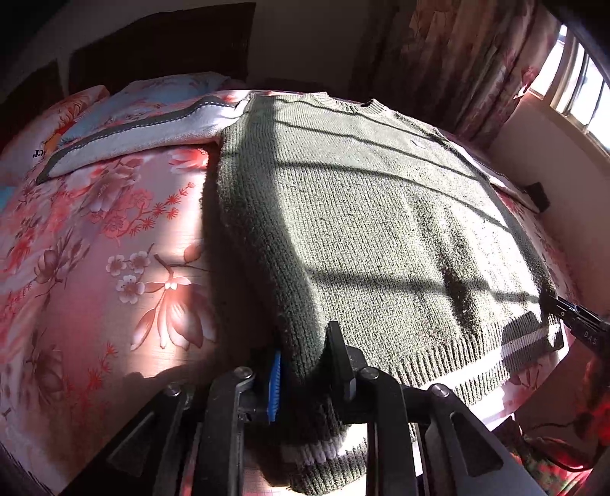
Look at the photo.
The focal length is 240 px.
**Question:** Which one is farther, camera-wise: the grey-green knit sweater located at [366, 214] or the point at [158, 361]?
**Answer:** The grey-green knit sweater located at [366, 214]

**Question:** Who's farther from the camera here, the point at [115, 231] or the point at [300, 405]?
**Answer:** The point at [115, 231]

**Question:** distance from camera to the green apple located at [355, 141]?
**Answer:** Green apple not found

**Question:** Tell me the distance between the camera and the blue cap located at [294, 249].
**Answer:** Not in view

